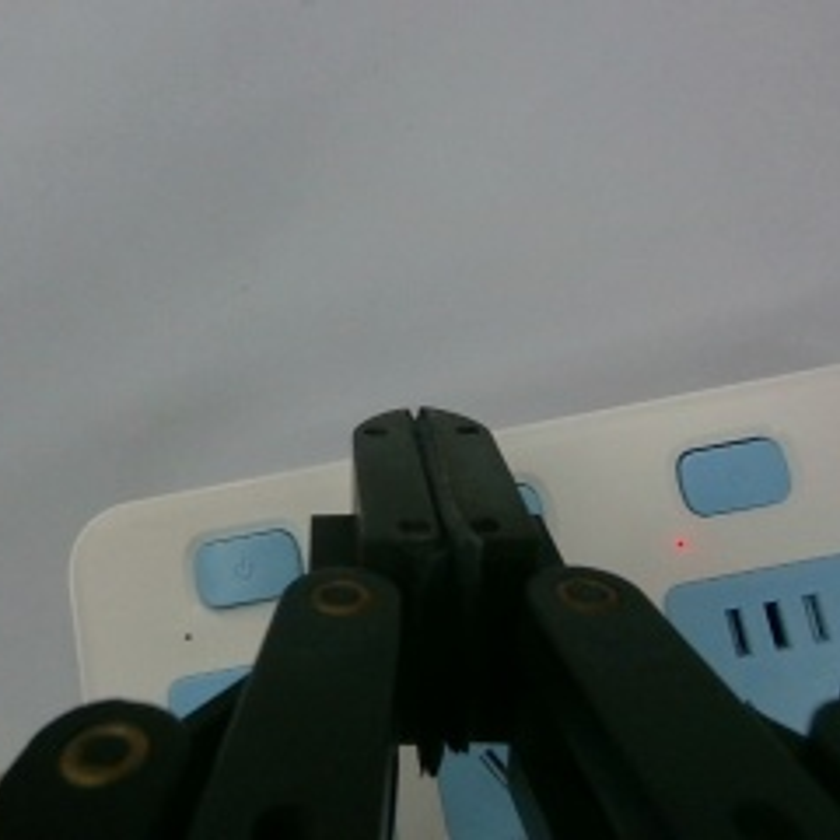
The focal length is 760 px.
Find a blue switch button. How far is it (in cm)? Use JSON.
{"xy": [733, 474], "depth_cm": 12.7}
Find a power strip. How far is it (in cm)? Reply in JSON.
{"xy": [820, 502], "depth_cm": 12.6}
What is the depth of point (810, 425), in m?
0.13
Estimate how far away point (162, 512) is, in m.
0.13
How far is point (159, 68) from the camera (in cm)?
18.3
